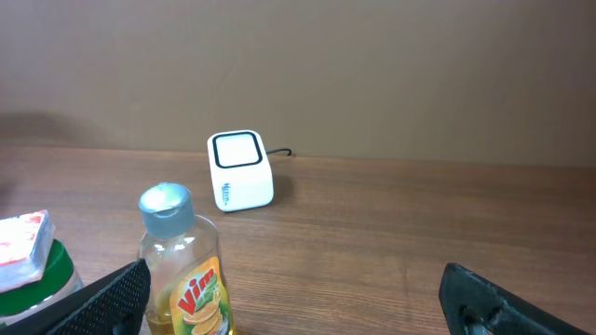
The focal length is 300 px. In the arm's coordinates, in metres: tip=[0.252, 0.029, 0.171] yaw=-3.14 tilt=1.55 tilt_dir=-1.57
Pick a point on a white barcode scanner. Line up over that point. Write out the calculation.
White barcode scanner: pixel (238, 162)
Spot straight below the gripper: below the picture
Error right in the picture: about -0.090 m
Error up in the picture: about 0.350 m
Picture right, in the arm's axes = (cos(yaw), sin(yaw)) = (cos(-3.14), sin(-3.14)) = (-1.000, -0.002)
Picture up, in the arm's axes = (-sin(yaw), cos(yaw)) = (0.002, -1.000)
Move = error right * picture right + error up * picture up = -0.090 * (-1.000, -0.002) + 0.350 * (0.002, -1.000) = (0.091, -0.350) m
Target = tip + move = (0.252, 0.029) + (0.091, -0.350) = (0.343, -0.321) m
Distance to move = sqrt(0.091^2 + (-0.350)^2) = 0.362 m
Already lined up (within 0.02 m)? 0.362 >= 0.02, so no
